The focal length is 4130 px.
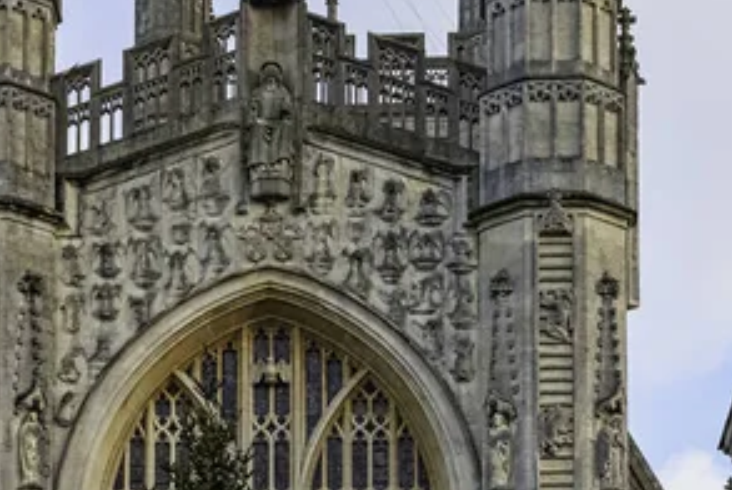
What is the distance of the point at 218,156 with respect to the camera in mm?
52086

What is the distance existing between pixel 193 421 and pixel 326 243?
7.72m

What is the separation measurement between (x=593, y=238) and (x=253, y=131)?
14.9 ft

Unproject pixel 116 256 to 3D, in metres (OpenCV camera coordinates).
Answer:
(-3.12, 0.14, 51.65)

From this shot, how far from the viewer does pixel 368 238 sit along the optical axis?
51.6 m

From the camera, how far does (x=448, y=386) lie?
51.0 meters

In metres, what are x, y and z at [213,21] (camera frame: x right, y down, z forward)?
(-1.97, -2.89, 53.39)

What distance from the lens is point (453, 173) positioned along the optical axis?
51.7 meters

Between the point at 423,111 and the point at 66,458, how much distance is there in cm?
631

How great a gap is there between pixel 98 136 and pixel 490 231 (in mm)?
5231

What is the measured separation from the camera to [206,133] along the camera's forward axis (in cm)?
5211

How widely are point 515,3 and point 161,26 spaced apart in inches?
499

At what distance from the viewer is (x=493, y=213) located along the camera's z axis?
51139mm

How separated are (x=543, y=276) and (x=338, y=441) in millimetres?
3322

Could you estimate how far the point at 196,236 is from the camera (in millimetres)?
51633

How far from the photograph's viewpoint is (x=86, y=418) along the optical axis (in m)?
51.2

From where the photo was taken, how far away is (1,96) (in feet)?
169

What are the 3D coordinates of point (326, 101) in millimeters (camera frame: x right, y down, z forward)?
(-508, -1827, 52537)
